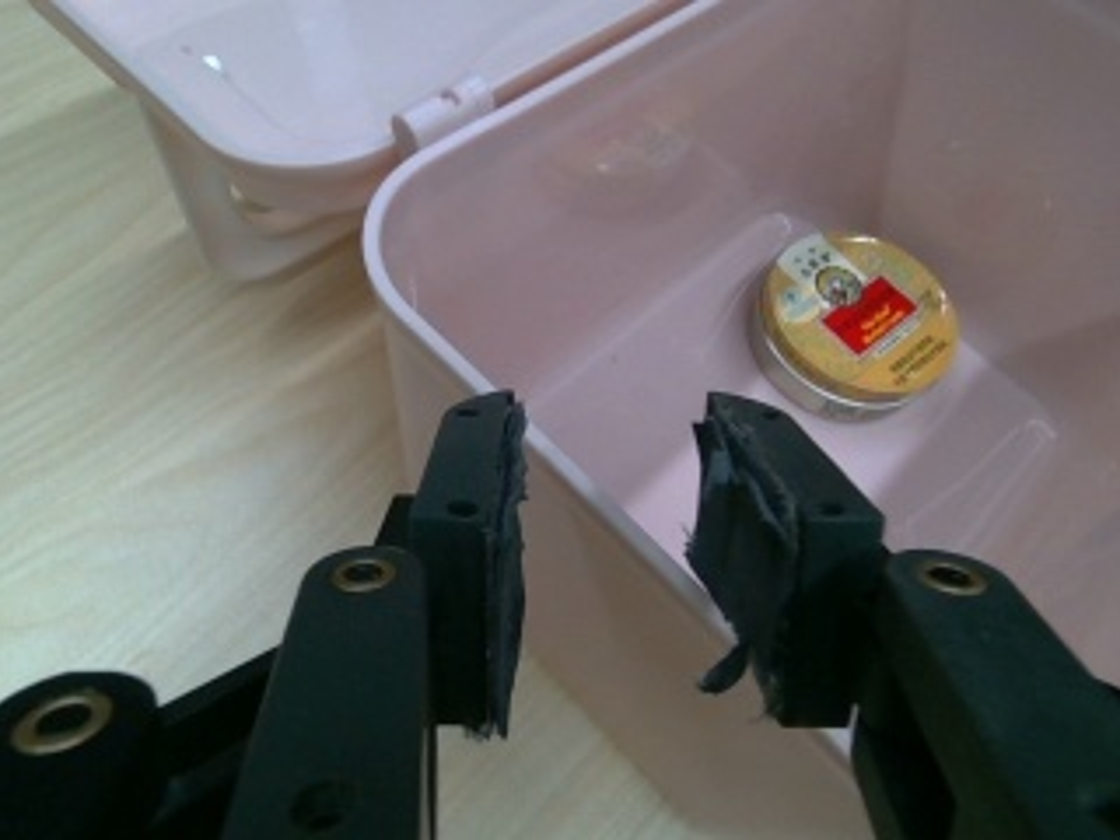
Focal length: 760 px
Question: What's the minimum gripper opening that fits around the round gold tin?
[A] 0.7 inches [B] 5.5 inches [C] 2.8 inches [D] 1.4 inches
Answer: [C] 2.8 inches

